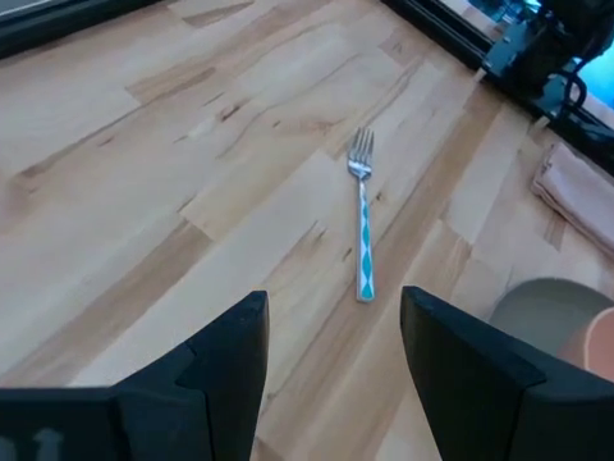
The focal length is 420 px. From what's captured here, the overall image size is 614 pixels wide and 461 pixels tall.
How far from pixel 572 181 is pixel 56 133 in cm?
54.1

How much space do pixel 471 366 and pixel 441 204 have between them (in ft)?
1.210

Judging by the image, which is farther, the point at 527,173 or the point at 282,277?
the point at 527,173

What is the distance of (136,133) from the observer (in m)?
0.329

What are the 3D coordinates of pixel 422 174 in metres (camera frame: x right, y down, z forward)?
(0.120, -0.058, 0.435)

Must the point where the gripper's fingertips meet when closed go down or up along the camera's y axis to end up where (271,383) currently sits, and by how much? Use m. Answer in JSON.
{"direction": "down", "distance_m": 0.079}

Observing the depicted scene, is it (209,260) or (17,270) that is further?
(209,260)

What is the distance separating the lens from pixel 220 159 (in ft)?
1.138

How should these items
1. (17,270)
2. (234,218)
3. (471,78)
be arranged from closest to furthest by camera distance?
1. (17,270)
2. (234,218)
3. (471,78)

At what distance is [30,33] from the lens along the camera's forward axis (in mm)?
329

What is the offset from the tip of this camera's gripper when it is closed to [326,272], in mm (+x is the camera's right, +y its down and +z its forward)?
(9, 13, 219)

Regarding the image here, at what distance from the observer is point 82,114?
31.9 centimetres

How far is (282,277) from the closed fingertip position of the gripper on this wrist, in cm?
20.4

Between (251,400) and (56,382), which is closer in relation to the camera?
(251,400)

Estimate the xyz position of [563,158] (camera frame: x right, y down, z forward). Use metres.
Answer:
(0.317, -0.089, 0.520)

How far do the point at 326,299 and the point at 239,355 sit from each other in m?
0.246

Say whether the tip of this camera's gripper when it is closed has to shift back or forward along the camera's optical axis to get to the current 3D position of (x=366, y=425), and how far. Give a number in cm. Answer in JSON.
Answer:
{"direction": "forward", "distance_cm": 16.7}

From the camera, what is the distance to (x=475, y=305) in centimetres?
36.8

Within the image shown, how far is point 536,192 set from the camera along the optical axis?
48.7 cm

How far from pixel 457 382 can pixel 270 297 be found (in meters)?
0.230

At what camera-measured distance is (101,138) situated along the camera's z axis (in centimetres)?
31.5

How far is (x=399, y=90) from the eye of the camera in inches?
19.70

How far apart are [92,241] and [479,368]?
10.47 inches

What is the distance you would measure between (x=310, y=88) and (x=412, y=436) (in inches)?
13.25

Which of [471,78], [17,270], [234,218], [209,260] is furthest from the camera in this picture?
[471,78]

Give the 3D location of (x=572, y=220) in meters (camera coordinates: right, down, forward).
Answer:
(0.304, -0.011, 0.481)

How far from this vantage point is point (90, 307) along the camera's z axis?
251 millimetres
